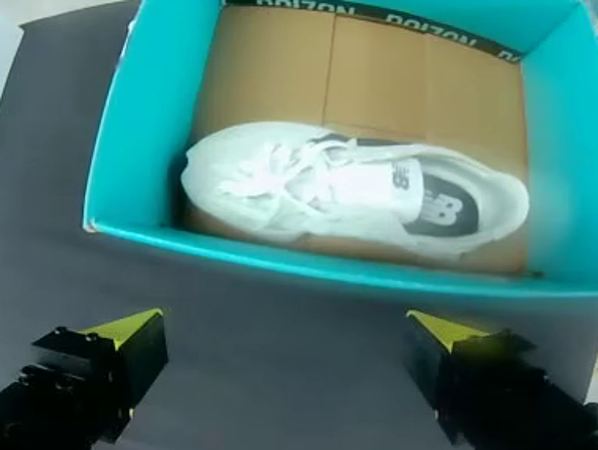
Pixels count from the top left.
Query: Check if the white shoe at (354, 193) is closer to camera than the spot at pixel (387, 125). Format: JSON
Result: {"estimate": true}
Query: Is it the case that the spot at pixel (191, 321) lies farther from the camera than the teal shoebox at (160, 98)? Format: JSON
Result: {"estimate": true}
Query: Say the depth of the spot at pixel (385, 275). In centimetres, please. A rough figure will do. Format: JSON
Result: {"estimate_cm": 18}
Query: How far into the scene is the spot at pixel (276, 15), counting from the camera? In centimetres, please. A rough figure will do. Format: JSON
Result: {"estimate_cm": 33}
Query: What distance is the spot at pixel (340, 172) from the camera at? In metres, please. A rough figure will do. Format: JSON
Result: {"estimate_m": 0.23}
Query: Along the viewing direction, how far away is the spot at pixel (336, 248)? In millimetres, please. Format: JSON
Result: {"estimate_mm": 317}
